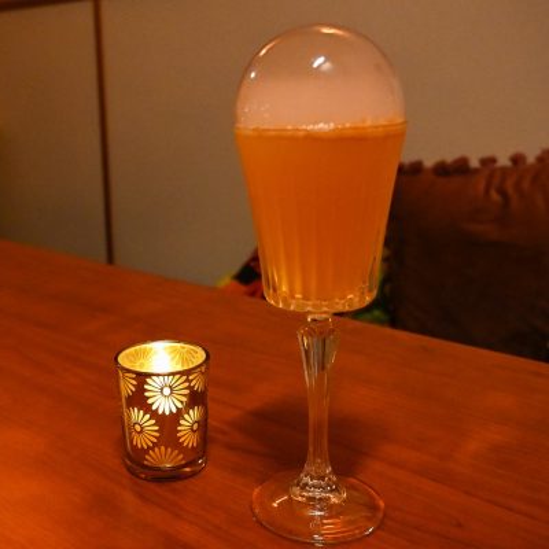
Depth-wise, of the surface at <398, 427> and the cocktail glass located at <317, 231>, the nearer is the cocktail glass located at <317, 231>.
The camera sees the glass votive cup located at <164, 408> at a depth of 605 mm.
The distance from the camera to the surface at <408, 401> exceeds that to the surface at <257, 87> by 138 mm.
The z-distance from the camera to the glass foot located at <317, 515> is 572 mm.
The estimated distance from the glass foot located at <317, 515> to the glass votive cup located at <164, 408> is 96 mm.
Along the camera's viewing axis, the surface at <183, 442> is 611 mm out.
